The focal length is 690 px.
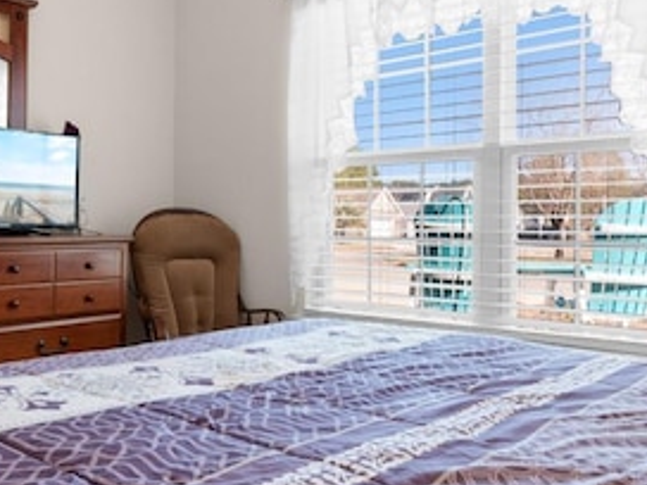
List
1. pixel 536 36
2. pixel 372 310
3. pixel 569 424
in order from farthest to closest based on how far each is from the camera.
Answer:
pixel 372 310, pixel 536 36, pixel 569 424

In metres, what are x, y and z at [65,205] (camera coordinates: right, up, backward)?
(-1.25, 0.18, -3.24)

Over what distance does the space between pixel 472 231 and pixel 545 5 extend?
0.97m

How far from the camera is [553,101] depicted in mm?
2855

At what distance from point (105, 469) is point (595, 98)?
2425mm

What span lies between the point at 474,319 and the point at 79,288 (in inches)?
68.9

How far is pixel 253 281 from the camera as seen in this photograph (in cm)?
379

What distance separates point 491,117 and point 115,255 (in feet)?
5.95

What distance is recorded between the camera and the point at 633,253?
2690mm

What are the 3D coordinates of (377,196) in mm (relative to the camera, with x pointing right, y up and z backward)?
(247, 230, -3372)

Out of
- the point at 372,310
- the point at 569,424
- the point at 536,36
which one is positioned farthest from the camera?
the point at 372,310

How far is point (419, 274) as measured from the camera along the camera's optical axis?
324cm

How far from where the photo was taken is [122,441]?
1.02 metres

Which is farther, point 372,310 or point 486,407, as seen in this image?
point 372,310

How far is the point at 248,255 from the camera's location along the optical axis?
12.5 feet

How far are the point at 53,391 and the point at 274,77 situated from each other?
2.63m

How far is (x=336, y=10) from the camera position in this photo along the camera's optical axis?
333cm

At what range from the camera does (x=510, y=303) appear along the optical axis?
2.98m

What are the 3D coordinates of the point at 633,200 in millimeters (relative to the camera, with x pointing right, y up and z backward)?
(1146, 162, -2686)

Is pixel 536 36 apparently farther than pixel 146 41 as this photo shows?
No

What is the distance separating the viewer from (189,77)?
13.2 feet

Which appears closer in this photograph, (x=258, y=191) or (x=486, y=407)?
(x=486, y=407)

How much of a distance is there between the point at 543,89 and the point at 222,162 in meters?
1.79
